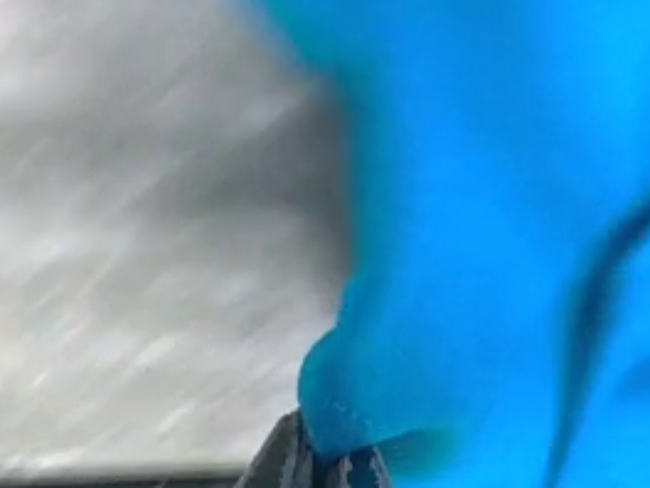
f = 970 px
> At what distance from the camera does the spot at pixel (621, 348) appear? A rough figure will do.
It's about 22cm away.
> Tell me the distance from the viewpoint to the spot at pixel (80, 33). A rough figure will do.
17cm.
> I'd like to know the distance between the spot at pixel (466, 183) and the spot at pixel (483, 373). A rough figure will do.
I'd say 4cm.
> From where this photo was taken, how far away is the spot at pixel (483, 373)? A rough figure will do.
Maybe 20cm.
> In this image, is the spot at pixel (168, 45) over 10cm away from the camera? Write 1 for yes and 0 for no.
1
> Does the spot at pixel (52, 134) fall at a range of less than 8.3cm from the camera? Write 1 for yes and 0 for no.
0
